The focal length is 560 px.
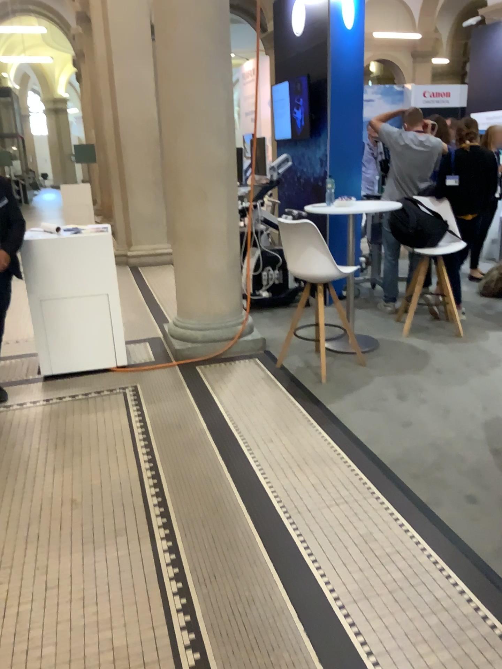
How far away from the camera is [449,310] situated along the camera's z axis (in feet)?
15.2

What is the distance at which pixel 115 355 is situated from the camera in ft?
13.5

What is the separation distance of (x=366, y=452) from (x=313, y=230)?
1489 mm

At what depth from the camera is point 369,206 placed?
13.1 ft

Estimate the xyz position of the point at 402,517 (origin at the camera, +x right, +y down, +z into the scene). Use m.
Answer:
(0.63, 0.77, 2.34)

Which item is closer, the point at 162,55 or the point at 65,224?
the point at 162,55

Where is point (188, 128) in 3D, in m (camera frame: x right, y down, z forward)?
(-0.44, -1.42, 3.88)

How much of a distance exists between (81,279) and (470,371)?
9.06ft

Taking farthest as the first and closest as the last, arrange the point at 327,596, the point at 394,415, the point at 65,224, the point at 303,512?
1. the point at 65,224
2. the point at 394,415
3. the point at 303,512
4. the point at 327,596

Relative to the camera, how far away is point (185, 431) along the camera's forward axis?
3.18 m

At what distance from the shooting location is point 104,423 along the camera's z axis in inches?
130

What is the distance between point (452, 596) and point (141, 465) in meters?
1.56

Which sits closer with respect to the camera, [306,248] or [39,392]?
[306,248]

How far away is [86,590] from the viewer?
79.6 inches

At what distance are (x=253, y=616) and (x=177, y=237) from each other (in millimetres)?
2852

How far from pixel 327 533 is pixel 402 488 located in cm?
48

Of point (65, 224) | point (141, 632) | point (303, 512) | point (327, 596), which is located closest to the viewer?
point (141, 632)

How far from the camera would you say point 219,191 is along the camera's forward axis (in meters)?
4.12

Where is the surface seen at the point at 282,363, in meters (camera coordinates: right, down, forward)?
(0.23, 0.23, 4.16)

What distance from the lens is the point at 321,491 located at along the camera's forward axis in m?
2.56

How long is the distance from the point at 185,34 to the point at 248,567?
10.8ft

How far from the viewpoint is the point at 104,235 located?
3924 mm

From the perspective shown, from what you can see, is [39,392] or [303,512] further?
[39,392]
